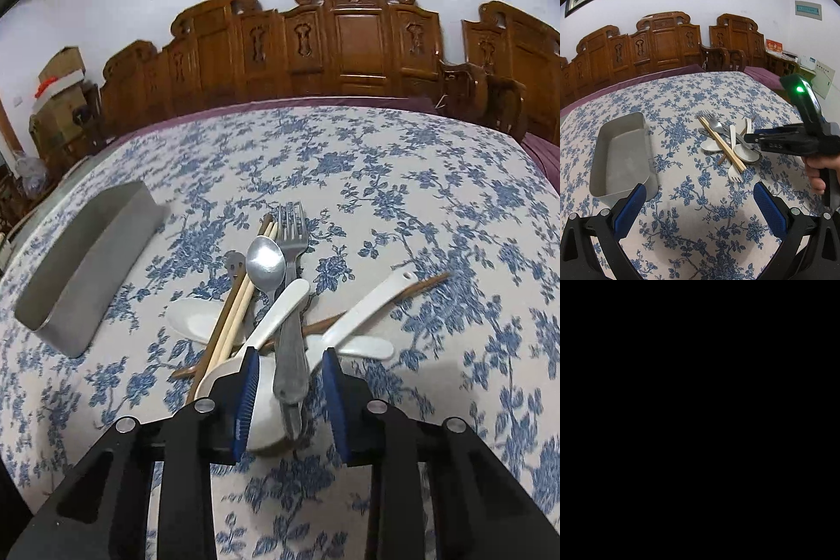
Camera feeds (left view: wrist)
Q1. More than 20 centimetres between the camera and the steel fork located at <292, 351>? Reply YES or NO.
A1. NO

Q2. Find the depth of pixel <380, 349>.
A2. approximately 15.4 centimetres

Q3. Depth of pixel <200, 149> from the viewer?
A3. approximately 42.9 centimetres

